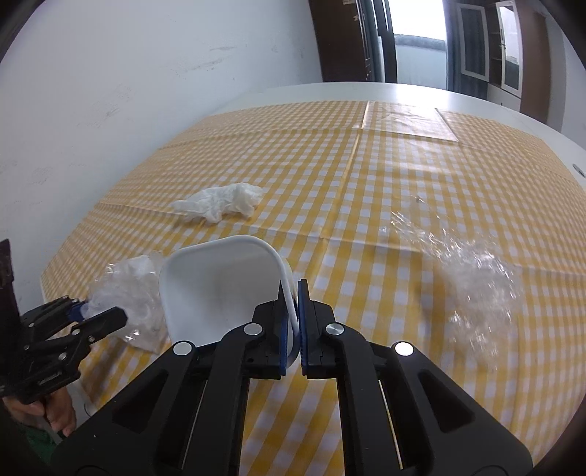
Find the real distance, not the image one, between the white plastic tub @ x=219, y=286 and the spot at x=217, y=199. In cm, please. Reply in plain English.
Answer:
15.0cm
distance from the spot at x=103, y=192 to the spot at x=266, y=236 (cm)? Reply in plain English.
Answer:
Around 59.6cm.
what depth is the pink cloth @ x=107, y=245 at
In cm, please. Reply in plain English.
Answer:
The camera can't see the pink cloth from here.
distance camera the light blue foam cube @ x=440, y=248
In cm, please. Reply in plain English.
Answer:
I can't see the light blue foam cube here.
